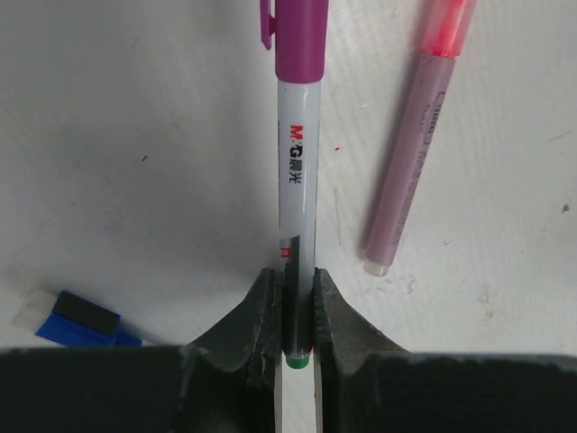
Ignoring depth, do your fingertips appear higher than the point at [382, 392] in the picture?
Yes.
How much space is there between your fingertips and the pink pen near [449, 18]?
97 millimeters.
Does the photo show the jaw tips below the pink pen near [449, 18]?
Yes.
